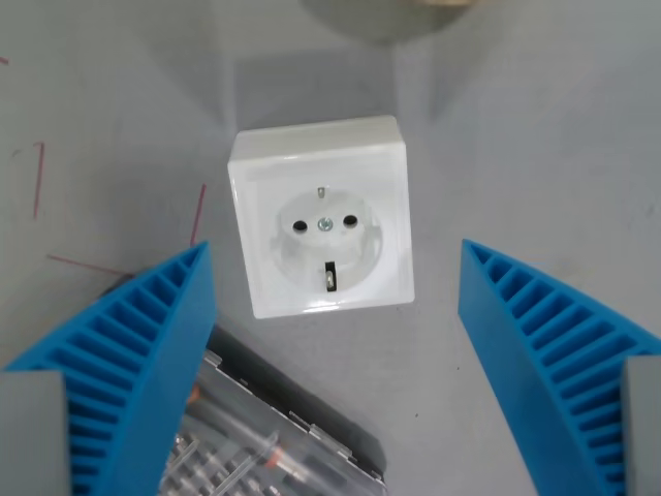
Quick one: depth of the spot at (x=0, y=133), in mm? 254mm
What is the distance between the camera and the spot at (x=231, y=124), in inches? 9.9in
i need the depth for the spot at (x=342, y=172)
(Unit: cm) 21.2cm
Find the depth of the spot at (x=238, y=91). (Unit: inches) 9.7in
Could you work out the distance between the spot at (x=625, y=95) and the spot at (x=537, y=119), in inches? 1.4in
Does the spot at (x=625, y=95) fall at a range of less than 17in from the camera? Yes
